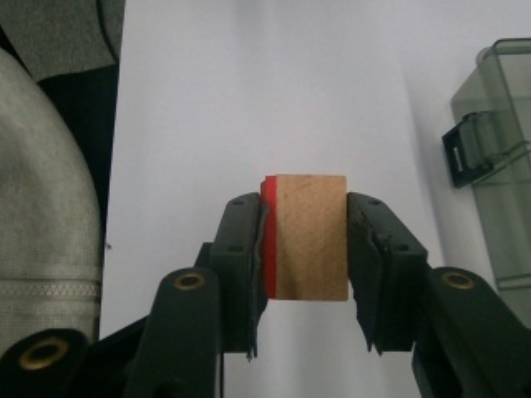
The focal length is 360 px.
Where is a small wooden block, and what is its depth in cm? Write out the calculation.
Position in the image: (304, 251)
Edges: (305, 176), (305, 299)
Span in pixels = 299 − 176 = 123 px
Actual span ≈ 3.1 cm
Distance = focal length × actual span / span in pixels = 360 × 3.1 / 123 = 9.1 cm
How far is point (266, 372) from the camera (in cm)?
15.1
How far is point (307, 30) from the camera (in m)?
0.201
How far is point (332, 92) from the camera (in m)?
0.189
